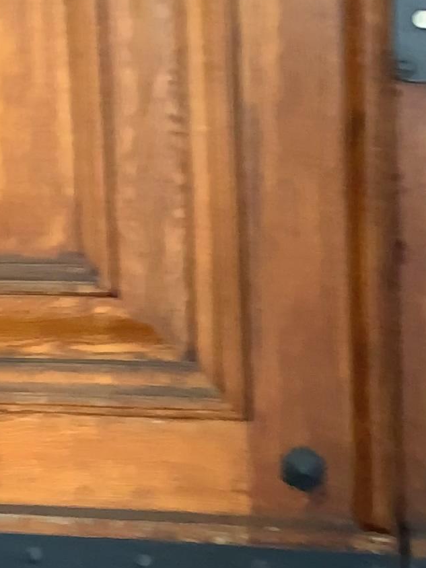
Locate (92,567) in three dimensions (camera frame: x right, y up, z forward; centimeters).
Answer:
(-17, -40, 157)

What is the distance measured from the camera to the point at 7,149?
1.47m

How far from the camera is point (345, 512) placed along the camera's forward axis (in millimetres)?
1507

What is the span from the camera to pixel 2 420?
1.56 m

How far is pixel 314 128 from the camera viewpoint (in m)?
1.39

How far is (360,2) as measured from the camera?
134 centimetres

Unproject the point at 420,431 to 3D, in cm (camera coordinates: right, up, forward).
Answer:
(28, -20, 146)

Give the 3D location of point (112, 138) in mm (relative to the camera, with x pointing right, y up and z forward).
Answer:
(-134, 195, 1426)

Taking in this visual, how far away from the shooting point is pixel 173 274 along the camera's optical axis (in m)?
1.47

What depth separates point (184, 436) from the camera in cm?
152

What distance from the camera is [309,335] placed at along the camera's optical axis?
1.46 meters

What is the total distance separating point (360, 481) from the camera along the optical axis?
4.90 feet
